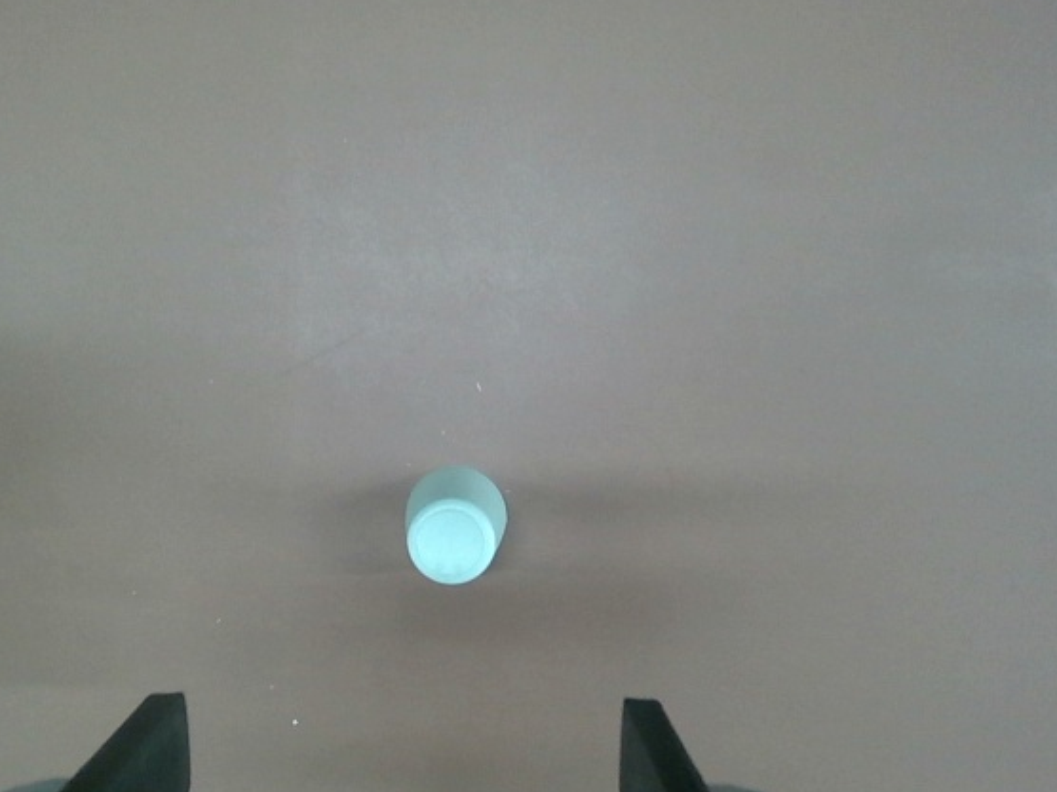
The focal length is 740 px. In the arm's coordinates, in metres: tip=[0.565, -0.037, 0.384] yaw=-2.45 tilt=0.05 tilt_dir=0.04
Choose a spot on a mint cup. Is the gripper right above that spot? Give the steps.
Mint cup: pixel (457, 525)
Going straight down, the gripper lands at: (457, 502)
Offset right in the image ≈ 0.000 m
Offset up in the image ≈ -0.014 m
Image right, in the arm's axes = (cos(yaw), sin(yaw)) = (cos(-2.45), sin(-2.45)) = (-0.770, -0.638)
Image up, in the arm's axes = (-sin(yaw), cos(yaw)) = (0.638, -0.770)
Move = offset right · image right + offset up · image up = 0.000 · (-0.770, -0.638) + (-0.014) · (0.638, -0.770) = (-0.009, 0.011) m
Goal = tip + move = (0.565, -0.037) + (-0.009, 0.011) = (0.556, -0.026) m
Length of the move = √((-0.009)² + 0.011²) = 0.014 m
Lined up (within 0.02 m)? 0.014 < 0.02, so yes
